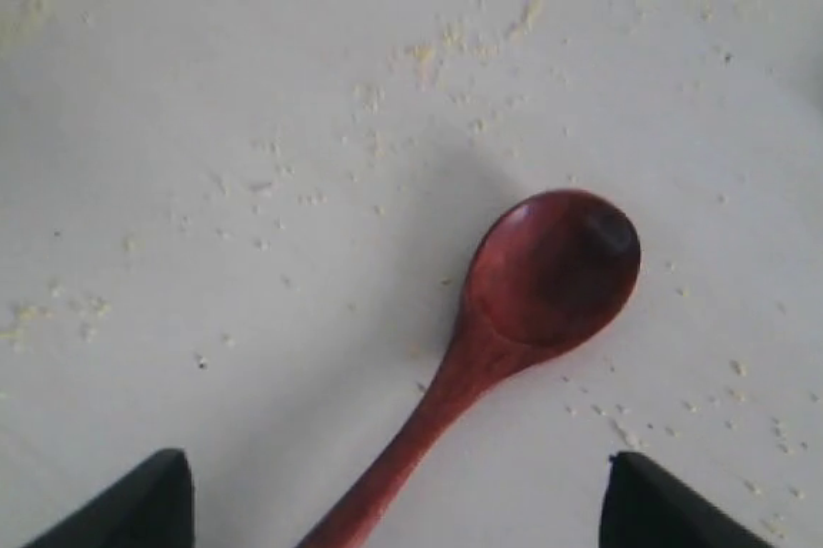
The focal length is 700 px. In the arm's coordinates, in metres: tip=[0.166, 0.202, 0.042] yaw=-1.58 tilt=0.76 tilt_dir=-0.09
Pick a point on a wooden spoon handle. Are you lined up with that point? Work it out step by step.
Wooden spoon handle: at (357, 515)
Going straight down, the gripper lands at: (380, 530)
Gap right in the image ≈ -0.006 m
Gap up in the image ≈ 0.003 m
Image right, in the arm's axes = (cos(yaw), sin(yaw)) = (cos(-1.58), sin(-1.58)) = (-0.009, -1.000)
Image up, in the arm's axes = (-sin(yaw), cos(yaw)) = (1.000, -0.009)
Move = gap right × image right + gap up × image up = -0.006 × (-0.009, -1.000) + 0.003 × (1.000, -0.009) = (0.003, 0.006) m
New position = tip + move = (0.166, 0.202) + (0.003, 0.006) = (0.169, 0.208) m
Length of the move = √(0.003² + 0.006²) = 0.007 m
Lined up (within 0.02 m)? 0.007 < 0.02, so yes
